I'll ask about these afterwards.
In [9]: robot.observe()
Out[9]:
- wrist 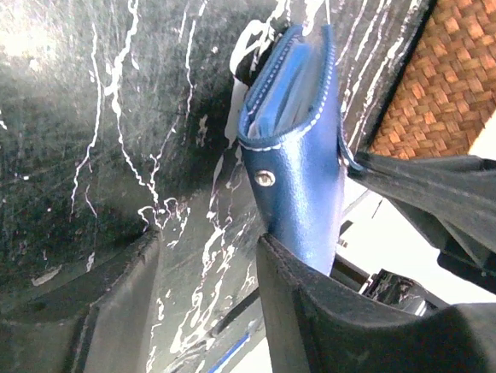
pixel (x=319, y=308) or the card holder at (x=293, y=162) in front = Pixel (x=319, y=308).
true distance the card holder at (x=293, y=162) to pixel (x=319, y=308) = 5.5 centimetres.
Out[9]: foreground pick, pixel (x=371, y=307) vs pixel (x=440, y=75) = Pixel (x=371, y=307).
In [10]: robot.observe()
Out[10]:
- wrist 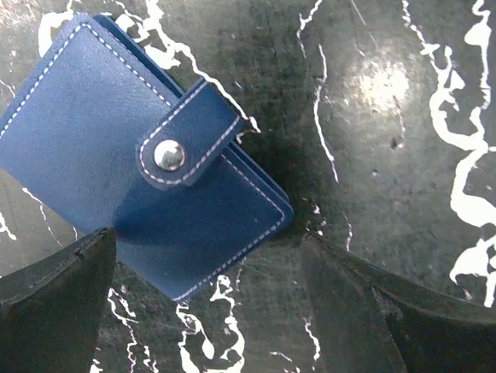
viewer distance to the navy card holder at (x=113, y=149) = 13.0 centimetres.
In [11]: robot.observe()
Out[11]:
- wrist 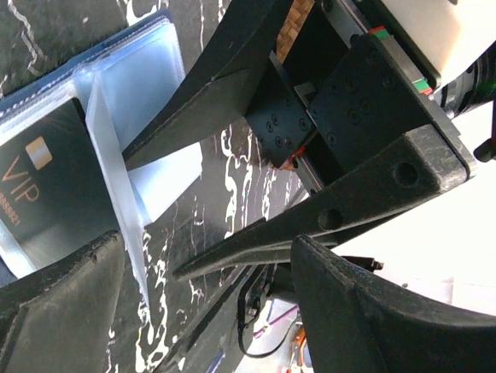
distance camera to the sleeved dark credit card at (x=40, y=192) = 15.1 centimetres.
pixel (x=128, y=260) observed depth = 22.0 centimetres.
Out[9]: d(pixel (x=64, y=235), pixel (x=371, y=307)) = 8.6 centimetres.
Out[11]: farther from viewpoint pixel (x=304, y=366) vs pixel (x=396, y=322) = Pixel (x=304, y=366).
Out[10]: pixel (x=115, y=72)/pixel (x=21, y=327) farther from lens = Pixel (x=115, y=72).
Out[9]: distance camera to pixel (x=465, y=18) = 29.8 centimetres.
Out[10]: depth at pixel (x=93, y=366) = 21.8 centimetres.
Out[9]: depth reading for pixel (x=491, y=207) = 15.0 centimetres.
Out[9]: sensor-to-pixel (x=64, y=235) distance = 10.6 centimetres.
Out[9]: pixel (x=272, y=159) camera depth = 11.6 centimetres.
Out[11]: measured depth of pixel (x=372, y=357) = 7.5 centimetres.
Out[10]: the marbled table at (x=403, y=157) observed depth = 15.2 centimetres.
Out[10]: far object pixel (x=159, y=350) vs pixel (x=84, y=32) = Pixel (x=159, y=350).
